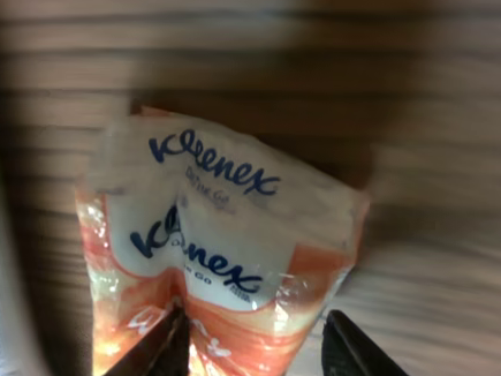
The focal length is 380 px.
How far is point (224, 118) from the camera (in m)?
0.07
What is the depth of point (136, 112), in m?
0.08
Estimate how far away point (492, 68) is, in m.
0.06
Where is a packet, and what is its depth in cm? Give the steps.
Location: (221, 227)
Edge pixels: (82, 233), (333, 293)
Size in pixels = sqrt((333 - 82)^2 + (293 - 233)^2) = 258 px
Actual size: about 5.3 cm
Distance from the camera = focal length * actual size / size in pixels = 380 * 5.3 / 258 = 7.8 cm
